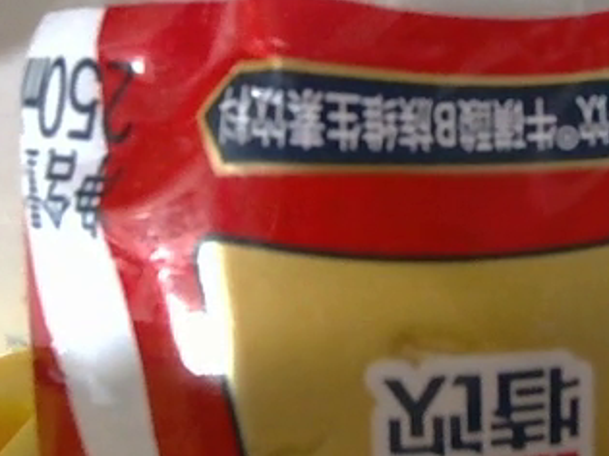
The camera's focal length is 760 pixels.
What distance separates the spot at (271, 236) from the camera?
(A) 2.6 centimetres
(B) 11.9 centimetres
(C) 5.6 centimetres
(C) 5.6 centimetres
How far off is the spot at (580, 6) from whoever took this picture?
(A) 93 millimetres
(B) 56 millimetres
(B) 56 millimetres
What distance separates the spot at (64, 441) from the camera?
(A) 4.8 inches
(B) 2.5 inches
(B) 2.5 inches
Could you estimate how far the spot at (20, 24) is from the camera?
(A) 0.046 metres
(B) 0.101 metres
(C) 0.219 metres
(B) 0.101 metres
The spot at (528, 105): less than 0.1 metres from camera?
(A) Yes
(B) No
(A) Yes
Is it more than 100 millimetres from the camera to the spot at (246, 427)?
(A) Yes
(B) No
(B) No
